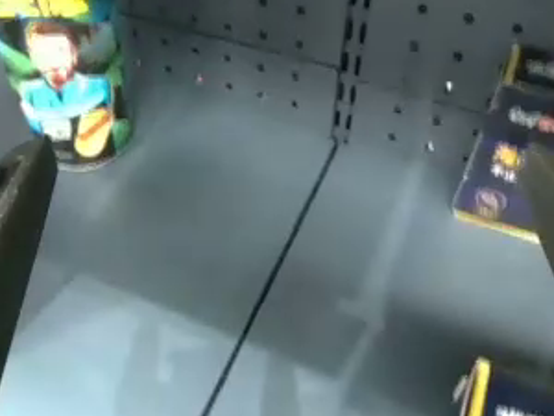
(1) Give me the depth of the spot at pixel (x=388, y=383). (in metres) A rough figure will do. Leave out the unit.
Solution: 0.33
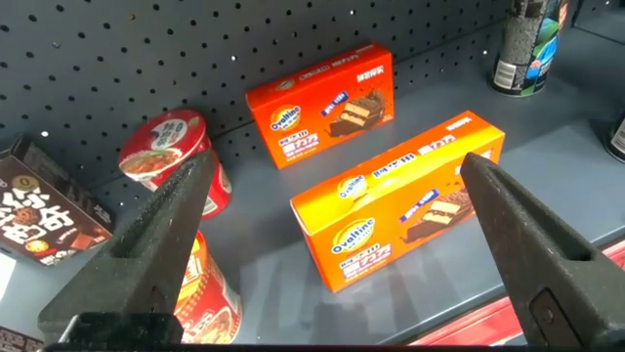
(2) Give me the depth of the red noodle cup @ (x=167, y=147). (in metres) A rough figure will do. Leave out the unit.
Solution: 0.33
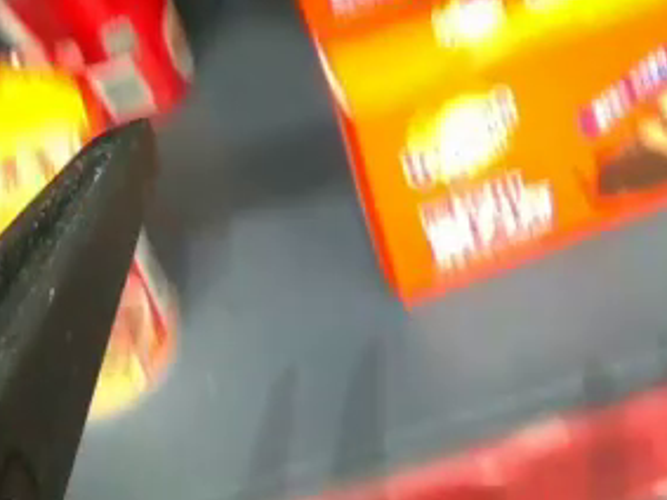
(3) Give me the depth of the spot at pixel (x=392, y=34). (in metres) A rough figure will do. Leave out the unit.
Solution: 0.23
